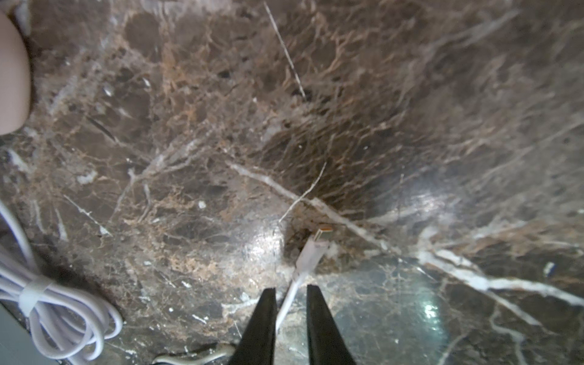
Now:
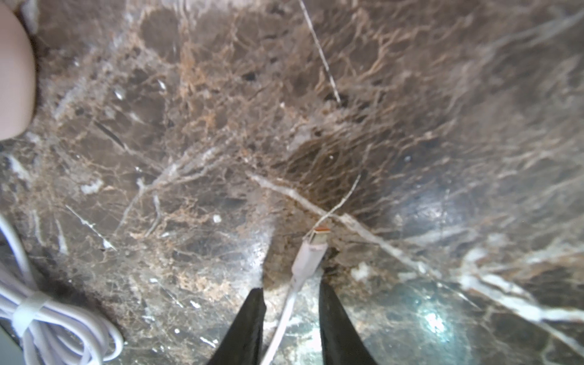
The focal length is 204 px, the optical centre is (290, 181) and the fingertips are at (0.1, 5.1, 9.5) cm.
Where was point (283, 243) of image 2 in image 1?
[262, 225]
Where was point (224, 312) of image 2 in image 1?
[212, 290]
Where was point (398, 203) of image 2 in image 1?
[361, 187]
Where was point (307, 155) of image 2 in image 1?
[279, 145]
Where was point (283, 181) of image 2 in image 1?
[259, 169]
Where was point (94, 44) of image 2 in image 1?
[83, 45]
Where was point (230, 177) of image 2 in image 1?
[212, 166]
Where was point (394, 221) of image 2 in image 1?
[358, 204]
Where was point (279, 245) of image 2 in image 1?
[258, 227]
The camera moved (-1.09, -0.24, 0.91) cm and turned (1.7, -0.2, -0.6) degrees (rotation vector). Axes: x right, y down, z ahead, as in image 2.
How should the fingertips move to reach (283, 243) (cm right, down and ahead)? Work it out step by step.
Match in image 1: (262, 225)
Lens distortion: small
Corrected for the turn = (262, 225) rotated by (-1.7, 0.2, 0.6) degrees = (262, 231)
Shift in x = 262 - 283 = -21 px
Pixels from centre = 262 - 290 = -28 px
Depth = (focal length * move right - pixels from centre * move ahead) / shift = (204 * (-1.09) - (-28) * 0.91) / (-21) = (-222.36 - (-25.48)) / (-21) = -196.88 / (-21) = 9.4 cm
Right of the camera ≈ -0.3 cm
Down from the camera ≈ 2.6 cm
Offset = (right, down, depth) - fingertips = (-0.3, 2.6, 9.4) - (0.1, 5.1, 9.5) = (-0.4, -2.5, -0.1) cm
If I closed now, would that point be between the fingertips? no
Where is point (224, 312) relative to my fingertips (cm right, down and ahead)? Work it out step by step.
Match in image 1: (212, 290)
Lens distortion: small, but non-square pixels can throw off triangulation
Estimated depth ≈ 11.4 cm
Right of the camera ≈ -3.7 cm
Down from the camera ≈ 6.8 cm
Offset = (right, down, depth) - fingertips = (-3.7, 6.8, 11.4) - (0.1, 5.1, 9.5) = (-3.8, 1.7, 1.9) cm
If I closed now, would that point be between the fingertips? no
